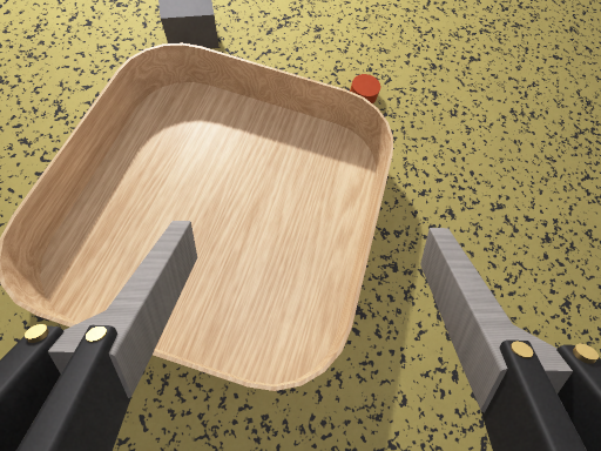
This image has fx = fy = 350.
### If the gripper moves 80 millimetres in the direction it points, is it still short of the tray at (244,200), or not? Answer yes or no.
Yes.

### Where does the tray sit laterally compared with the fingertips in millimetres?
54 millimetres to the left.

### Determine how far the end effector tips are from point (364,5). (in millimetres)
374 millimetres.

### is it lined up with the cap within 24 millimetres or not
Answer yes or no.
No.

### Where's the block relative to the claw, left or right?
Left.

